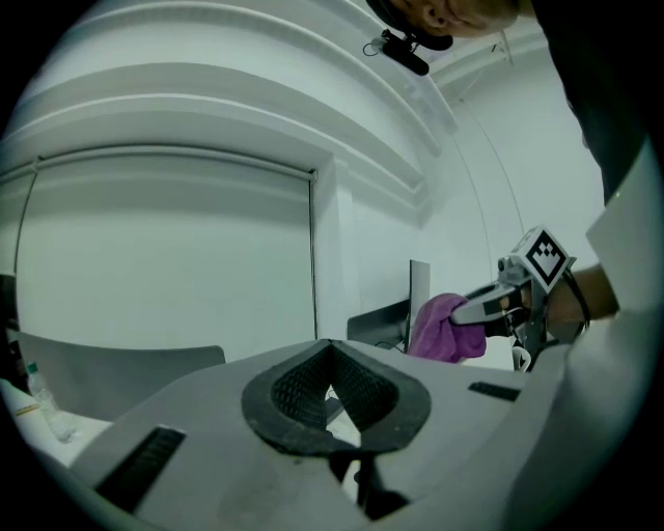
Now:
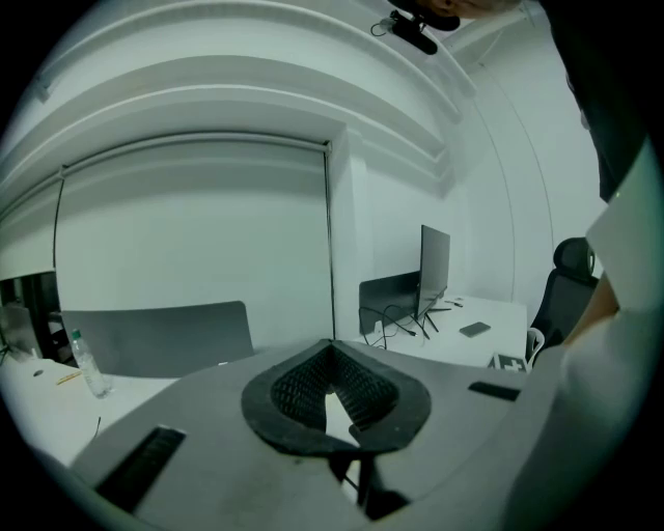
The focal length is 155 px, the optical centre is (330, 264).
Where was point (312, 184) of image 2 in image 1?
[297, 213]
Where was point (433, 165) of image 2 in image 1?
[412, 197]
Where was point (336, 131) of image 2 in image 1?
[323, 160]
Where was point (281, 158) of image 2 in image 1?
[267, 183]
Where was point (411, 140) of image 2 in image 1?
[393, 173]
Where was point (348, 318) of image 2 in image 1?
hidden
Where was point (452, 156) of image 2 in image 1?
[430, 188]
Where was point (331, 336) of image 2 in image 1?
hidden
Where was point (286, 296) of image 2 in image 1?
[267, 332]
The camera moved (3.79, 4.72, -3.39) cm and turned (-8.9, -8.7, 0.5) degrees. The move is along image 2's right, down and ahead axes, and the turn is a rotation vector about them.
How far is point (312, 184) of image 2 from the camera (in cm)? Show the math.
In image 1: (297, 213)
Lens distortion: small
Corrected for the turn = (297, 213) rotated by (8.9, 8.7, -0.5) degrees = (319, 186)
Parallax in x = 319 - 312 = 7 px, too small to triangulate
Depth: about 80.1 cm
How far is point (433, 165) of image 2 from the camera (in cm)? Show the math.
In image 1: (412, 197)
Lens distortion: too large to triangulate
Depth: about 109.6 cm
